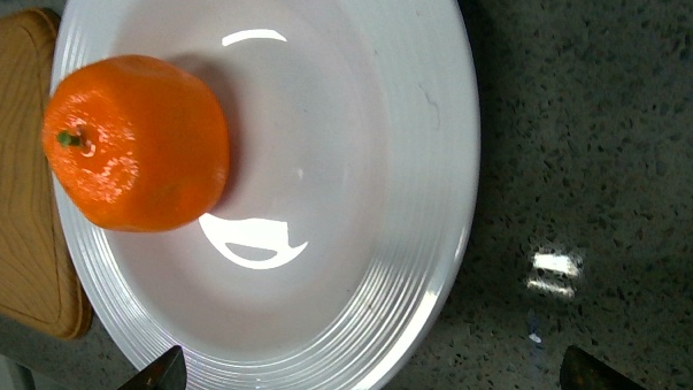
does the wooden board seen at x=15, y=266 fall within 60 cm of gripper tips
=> yes
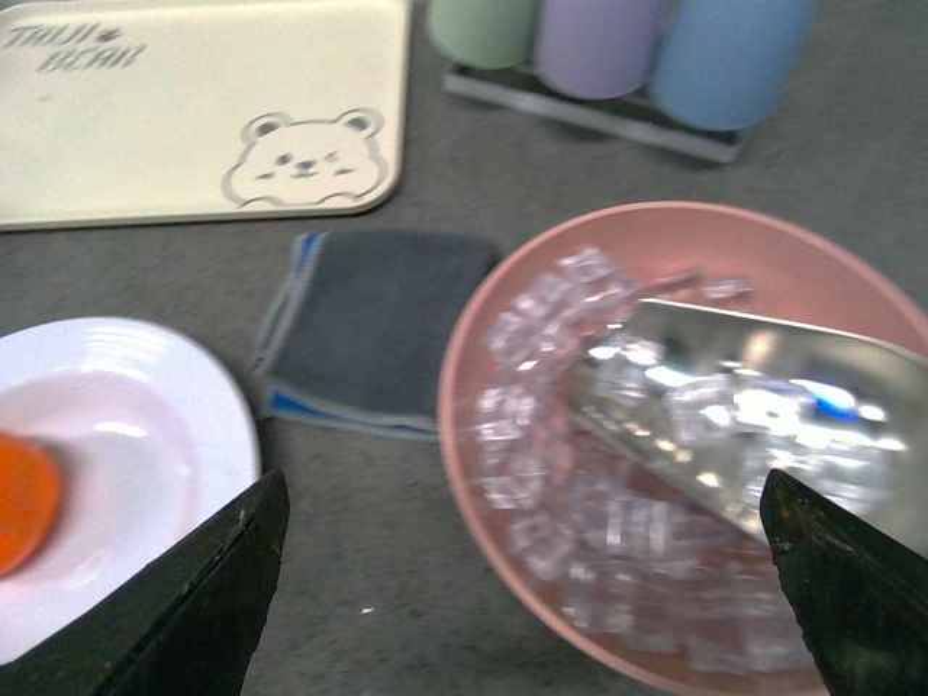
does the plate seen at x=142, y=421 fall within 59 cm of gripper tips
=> yes
